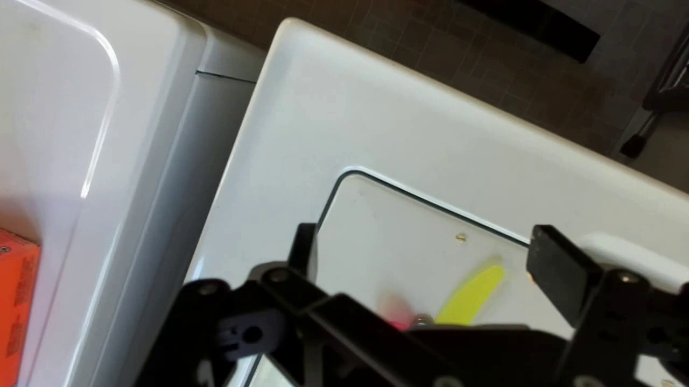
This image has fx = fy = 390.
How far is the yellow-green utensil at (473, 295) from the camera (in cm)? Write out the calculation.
True size ≈ 2.4 cm
Edges: (459, 285), (484, 303)
Apparent size = √((484 − 459)² + (303 − 285)²) = 31 px
Depth = focal length × true size ÷ apparent size = 390 × 2.4 ÷ 31 = 30.2 cm
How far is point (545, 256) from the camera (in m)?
0.148
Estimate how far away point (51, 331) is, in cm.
35.9
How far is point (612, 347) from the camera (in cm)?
8.1
